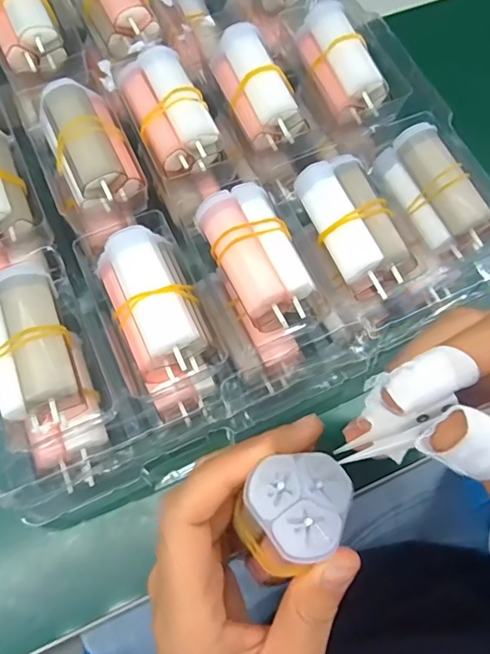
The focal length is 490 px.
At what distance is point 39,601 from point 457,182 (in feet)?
0.928

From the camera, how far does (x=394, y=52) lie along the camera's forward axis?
11.32 inches

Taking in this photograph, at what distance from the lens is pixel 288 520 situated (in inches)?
6.48

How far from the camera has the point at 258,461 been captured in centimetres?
17.5

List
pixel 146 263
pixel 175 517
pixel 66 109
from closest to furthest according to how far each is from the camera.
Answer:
pixel 175 517, pixel 146 263, pixel 66 109

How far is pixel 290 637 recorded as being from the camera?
0.569ft

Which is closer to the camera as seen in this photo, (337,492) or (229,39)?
(337,492)

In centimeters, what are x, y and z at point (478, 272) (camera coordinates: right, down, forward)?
(13.1, -3.1, 27.6)

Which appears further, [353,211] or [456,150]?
[456,150]

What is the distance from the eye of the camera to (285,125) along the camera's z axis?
0.265 meters

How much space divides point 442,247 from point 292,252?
0.078 meters

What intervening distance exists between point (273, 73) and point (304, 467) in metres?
0.205

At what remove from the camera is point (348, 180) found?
0.239 meters

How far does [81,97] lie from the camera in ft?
0.822

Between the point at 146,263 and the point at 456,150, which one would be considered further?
the point at 456,150

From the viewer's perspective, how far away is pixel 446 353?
0.145 metres

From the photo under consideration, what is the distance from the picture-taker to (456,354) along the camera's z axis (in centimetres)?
14.4

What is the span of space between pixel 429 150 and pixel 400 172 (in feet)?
0.055

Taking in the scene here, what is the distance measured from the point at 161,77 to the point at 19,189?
9.4 cm

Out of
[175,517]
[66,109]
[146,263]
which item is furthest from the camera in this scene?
[66,109]

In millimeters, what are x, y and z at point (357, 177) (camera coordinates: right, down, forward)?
(55, -73, 240)

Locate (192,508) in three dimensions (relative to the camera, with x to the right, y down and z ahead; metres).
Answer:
(-0.018, 0.062, 0.167)

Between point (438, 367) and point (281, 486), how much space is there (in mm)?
67
